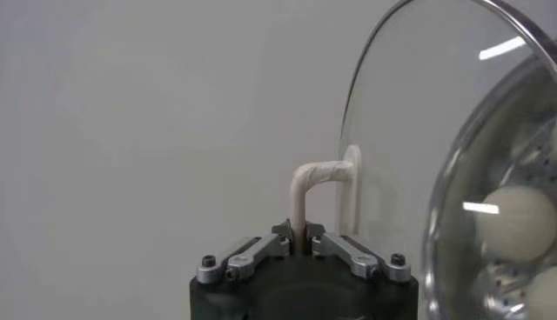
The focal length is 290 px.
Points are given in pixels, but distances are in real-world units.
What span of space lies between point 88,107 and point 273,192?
39.6 centimetres

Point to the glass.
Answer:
(418, 130)

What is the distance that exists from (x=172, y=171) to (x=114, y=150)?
12.0cm

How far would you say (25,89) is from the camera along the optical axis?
0.562m

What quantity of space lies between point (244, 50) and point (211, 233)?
34.7 cm

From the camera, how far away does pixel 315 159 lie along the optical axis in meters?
0.523

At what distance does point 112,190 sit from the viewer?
0.532 meters

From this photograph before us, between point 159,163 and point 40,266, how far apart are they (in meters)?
0.292

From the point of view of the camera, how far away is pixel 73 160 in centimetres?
54.0

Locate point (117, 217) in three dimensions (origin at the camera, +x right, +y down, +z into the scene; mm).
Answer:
(-301, 105, 529)

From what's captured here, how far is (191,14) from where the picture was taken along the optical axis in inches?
21.59

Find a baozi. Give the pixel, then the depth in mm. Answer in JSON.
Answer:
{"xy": [520, 223], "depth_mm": 269}

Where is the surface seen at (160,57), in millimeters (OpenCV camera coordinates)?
(-229, -198, 545)

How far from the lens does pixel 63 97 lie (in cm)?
55.6

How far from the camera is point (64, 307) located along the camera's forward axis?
0.520 meters

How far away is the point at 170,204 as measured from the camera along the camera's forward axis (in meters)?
0.528
